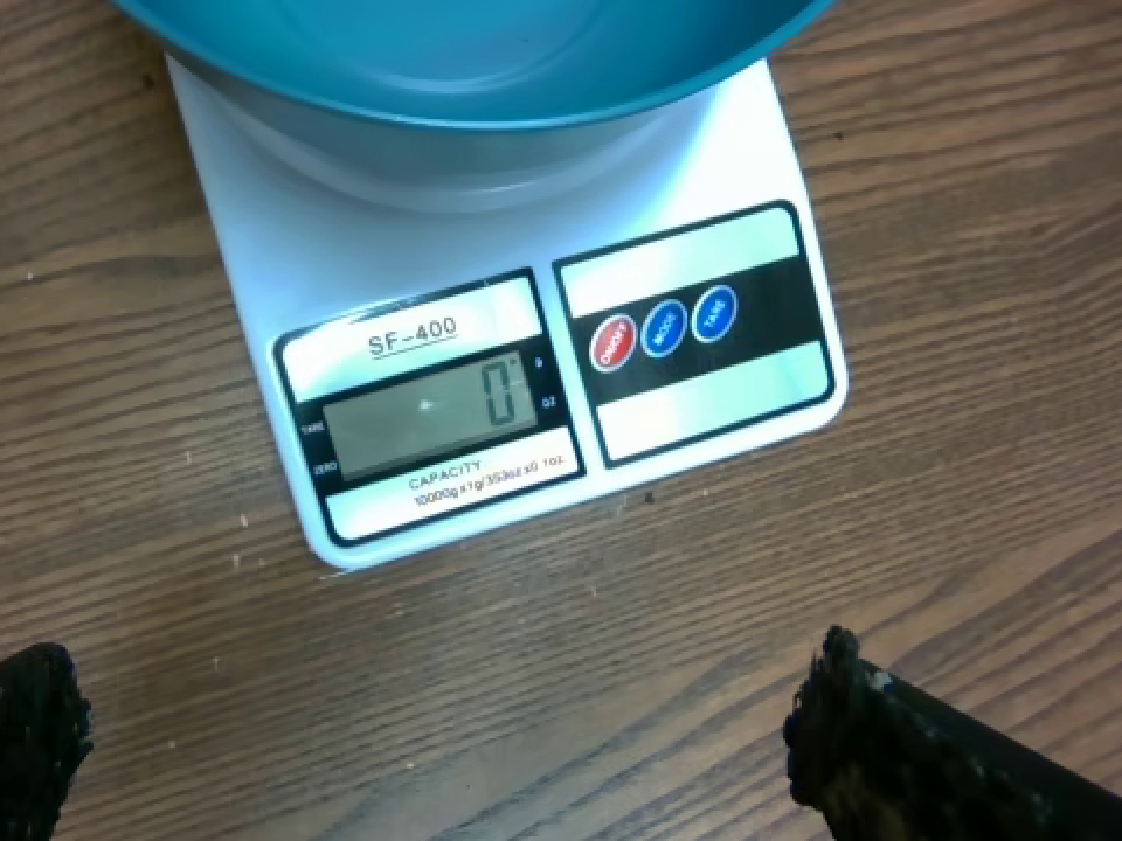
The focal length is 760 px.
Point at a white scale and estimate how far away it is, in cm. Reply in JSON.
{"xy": [529, 353], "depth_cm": 19.6}
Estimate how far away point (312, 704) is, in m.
0.204
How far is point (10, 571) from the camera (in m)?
0.199
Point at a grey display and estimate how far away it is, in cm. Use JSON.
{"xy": [449, 409], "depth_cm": 19.5}
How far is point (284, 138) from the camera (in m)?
0.182
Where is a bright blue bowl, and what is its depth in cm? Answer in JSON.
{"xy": [478, 66], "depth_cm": 19.3}
